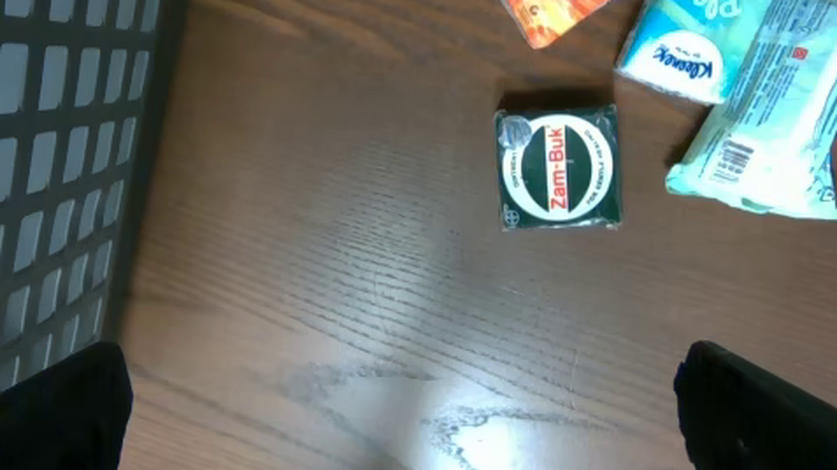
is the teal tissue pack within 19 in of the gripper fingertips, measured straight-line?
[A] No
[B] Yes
B
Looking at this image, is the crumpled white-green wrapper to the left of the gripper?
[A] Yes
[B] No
B
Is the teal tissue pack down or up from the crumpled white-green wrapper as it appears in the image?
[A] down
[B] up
B
